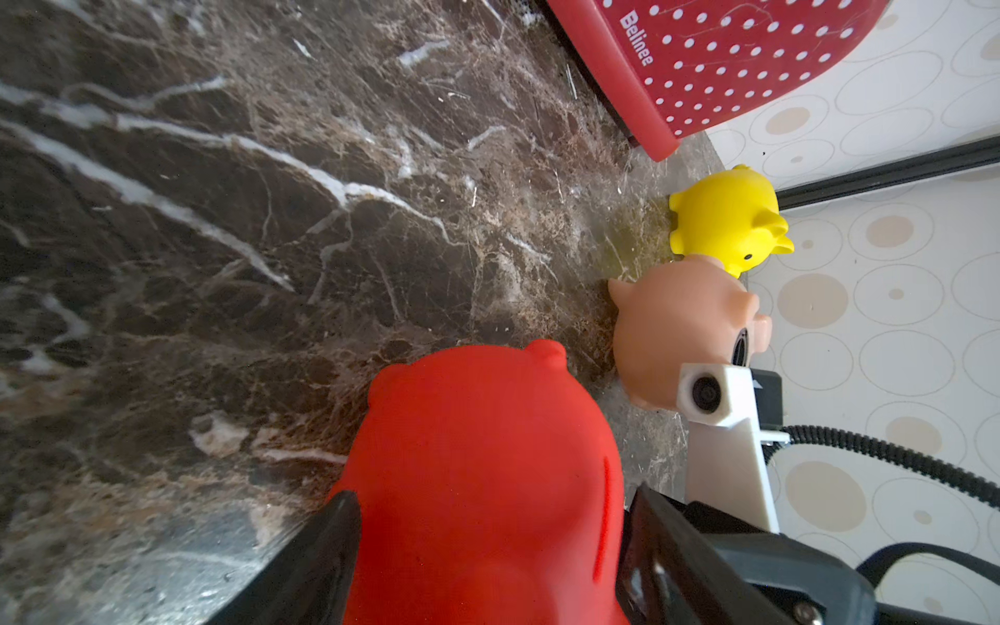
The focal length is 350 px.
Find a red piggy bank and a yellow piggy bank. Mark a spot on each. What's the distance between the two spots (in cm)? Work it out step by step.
Red piggy bank: at (484, 467), depth ~ 10.2 cm
Yellow piggy bank: at (730, 224), depth ~ 38.1 cm
Difference across the image ~ 29.2 cm
Depth difference = 38.1 - 10.2 = 27.9 cm
Total distance = sqrt(difference across the image**2 + depth difference**2) = sqrt(29.2**2 + 27.9**2) = 40.4 cm
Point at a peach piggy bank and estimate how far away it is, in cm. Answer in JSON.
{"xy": [689, 317], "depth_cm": 25.6}
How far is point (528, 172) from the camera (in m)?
0.25
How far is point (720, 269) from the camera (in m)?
0.27
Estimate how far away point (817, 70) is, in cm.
27.1
